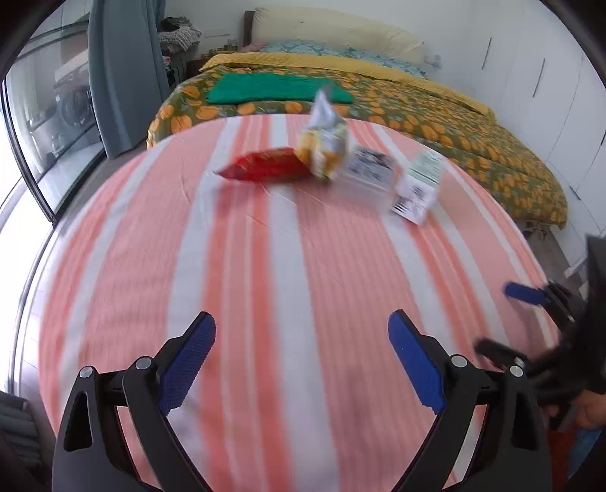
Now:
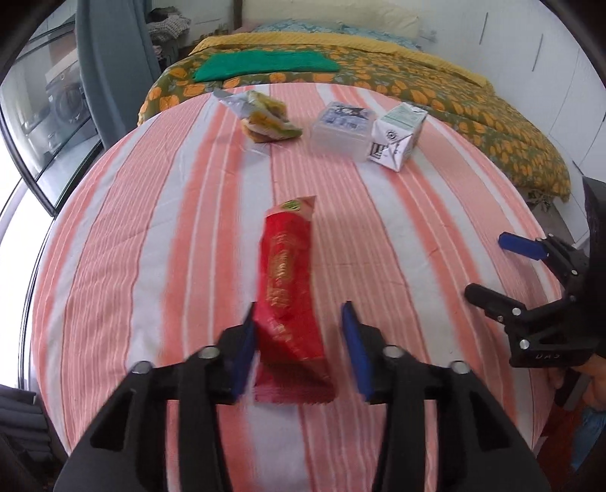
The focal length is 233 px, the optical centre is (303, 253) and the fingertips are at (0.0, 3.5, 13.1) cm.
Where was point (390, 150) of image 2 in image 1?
[413, 204]
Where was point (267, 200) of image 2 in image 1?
[298, 256]
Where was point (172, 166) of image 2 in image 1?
[192, 205]
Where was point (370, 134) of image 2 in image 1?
[394, 186]
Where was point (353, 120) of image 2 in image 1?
[376, 169]
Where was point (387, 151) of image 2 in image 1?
[410, 205]
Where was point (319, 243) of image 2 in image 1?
[350, 304]
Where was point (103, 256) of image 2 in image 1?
[123, 302]
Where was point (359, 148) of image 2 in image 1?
[383, 200]
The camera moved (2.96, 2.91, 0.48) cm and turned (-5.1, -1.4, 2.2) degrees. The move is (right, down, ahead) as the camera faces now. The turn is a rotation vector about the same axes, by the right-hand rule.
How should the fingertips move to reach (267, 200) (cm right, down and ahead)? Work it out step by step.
In image 1: (298, 256)
Lens distortion: small
Without the rotation = (298, 256) rotated by (5.1, 1.4, -2.2) degrees = (303, 235)
Shift in x = 303 - 267 = 36 px
Pixels from centre = 303 - 303 = 0 px
Depth = (focal length * move right - pixels from centre * move ahead) / shift = (233 * 2.96 - 0 * 0.48) / 36 = (689.68 - 0) / 36 = 689.68 / 36 = 19.2 cm
Right of the camera = (x - centre x) * depth / focal length = (267 - 303) * 19.2 / 233 = -3.0 cm
Down from the camera = (y - centre y) * depth / focal length = (200 - 253) * 19.2 / 233 = -4.4 cm
Offset = (right, down, depth) - fingertips = (-3.0, -4.4, 19.2) - (0.0, 3.5, 13.1) = (-3.0, -7.9, 6.1) cm
Is that point where the fingertips would close? no
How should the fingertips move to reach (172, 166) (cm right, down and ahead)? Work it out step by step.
In image 1: (192, 205)
Lens distortion: too large to triangulate
Depth by eye ~ 20.8 cm
Right of the camera ~ -13.9 cm
Down from the camera ~ -9.4 cm
Offset = (right, down, depth) - fingertips = (-13.9, -9.4, 20.8) - (0.0, 3.5, 13.1) = (-13.9, -12.9, 7.7) cm
Is that point where the fingertips would close? no
